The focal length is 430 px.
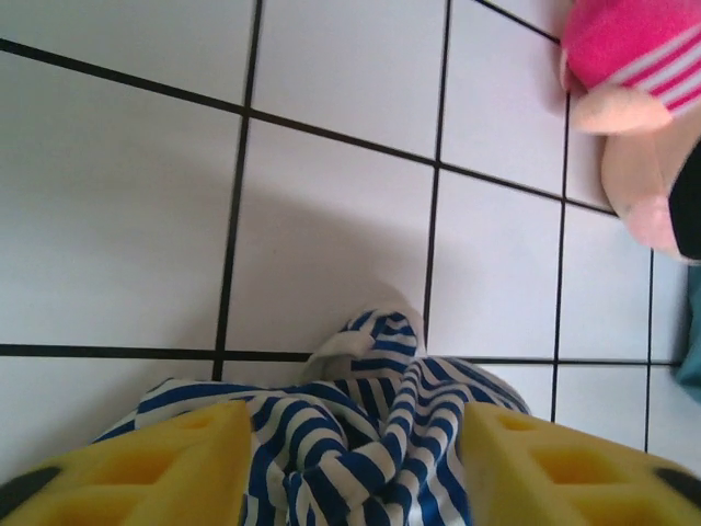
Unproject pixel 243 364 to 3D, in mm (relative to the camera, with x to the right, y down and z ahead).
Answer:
(-42, 40, 175)

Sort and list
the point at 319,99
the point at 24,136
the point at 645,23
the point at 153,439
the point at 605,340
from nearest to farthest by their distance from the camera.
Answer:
the point at 153,439
the point at 24,136
the point at 319,99
the point at 645,23
the point at 605,340

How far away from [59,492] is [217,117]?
0.483ft

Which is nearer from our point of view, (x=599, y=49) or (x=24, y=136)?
(x=24, y=136)

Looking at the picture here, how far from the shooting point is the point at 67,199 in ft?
0.490

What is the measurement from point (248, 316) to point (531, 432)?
0.125m

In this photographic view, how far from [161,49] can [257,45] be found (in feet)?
0.128

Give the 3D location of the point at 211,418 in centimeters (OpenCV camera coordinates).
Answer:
(-2.6, 2.9, 8.1)

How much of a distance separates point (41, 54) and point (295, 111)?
0.303 ft

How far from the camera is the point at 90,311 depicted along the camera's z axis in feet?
0.497

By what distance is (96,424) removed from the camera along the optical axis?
0.497 feet

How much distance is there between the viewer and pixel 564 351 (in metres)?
0.265

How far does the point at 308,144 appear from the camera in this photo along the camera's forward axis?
0.191m

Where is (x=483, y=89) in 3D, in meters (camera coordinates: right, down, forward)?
(0.075, -0.098, 0.240)

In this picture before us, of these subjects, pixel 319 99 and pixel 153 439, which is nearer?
pixel 153 439

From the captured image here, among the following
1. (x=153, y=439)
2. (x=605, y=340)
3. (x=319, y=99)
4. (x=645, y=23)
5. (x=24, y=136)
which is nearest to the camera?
(x=153, y=439)

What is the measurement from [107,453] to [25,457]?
0.106 m

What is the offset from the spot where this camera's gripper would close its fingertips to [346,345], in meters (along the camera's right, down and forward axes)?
(-0.002, 0.000, 0.093)

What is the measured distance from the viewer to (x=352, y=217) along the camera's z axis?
7.87 inches

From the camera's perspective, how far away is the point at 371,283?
20.4 cm

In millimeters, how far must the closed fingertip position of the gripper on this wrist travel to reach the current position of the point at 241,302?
95

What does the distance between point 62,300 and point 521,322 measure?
22.3 centimetres

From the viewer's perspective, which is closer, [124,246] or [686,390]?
[124,246]

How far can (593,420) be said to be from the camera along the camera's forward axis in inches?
10.83

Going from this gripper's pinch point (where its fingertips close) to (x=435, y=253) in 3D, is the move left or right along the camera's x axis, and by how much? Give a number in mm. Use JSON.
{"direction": "right", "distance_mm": 43}

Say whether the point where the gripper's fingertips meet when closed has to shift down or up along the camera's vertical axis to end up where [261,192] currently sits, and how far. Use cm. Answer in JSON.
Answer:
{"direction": "up", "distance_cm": 6.5}

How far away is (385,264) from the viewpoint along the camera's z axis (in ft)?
0.680
